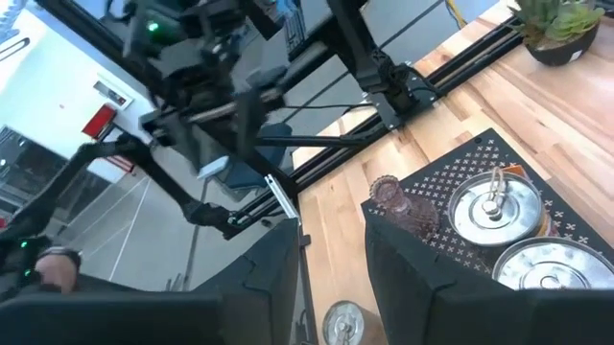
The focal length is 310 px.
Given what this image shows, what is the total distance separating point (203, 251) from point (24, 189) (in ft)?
14.092

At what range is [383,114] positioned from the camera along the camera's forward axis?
777mm

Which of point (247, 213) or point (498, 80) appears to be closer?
point (498, 80)

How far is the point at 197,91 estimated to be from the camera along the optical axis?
38.1 centimetres

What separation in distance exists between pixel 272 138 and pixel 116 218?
5328 millimetres

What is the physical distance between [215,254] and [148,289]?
3.155 ft

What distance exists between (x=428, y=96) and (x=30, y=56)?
20.058 feet

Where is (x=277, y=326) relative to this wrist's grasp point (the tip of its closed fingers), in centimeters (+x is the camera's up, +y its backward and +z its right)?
(-1.5, 4.2, -1.6)

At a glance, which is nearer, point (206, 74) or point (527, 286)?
point (527, 286)

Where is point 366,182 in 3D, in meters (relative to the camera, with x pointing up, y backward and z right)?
(-0.018, -0.718, 0.144)

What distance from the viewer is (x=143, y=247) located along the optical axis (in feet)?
12.028

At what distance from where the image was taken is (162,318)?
35 mm

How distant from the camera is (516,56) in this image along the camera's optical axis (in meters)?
0.641

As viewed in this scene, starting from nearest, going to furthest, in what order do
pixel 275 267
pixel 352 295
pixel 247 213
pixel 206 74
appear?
pixel 275 267
pixel 206 74
pixel 352 295
pixel 247 213

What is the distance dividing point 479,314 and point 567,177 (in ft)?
1.795

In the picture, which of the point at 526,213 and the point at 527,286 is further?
the point at 526,213

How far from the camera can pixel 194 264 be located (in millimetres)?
2681

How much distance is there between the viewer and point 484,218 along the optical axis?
28.2 centimetres

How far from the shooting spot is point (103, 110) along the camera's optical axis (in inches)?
198.94

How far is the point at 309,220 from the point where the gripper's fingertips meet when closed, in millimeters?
674

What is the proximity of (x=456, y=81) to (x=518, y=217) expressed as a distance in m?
0.524

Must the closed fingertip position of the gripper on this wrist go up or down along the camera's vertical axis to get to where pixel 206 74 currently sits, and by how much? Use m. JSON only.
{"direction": "up", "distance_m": 0.139}

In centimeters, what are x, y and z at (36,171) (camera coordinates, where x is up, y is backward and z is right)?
(6.1, -499.6, -434.2)

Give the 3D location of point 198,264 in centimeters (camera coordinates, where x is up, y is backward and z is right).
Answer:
(-76.9, -263.4, -89.9)

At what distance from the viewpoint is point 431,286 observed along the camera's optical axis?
6.1 cm

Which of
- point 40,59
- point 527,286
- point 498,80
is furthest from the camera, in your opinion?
point 40,59

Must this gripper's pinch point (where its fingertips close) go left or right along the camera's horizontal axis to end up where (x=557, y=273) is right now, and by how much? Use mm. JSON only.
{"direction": "right", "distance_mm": 178}
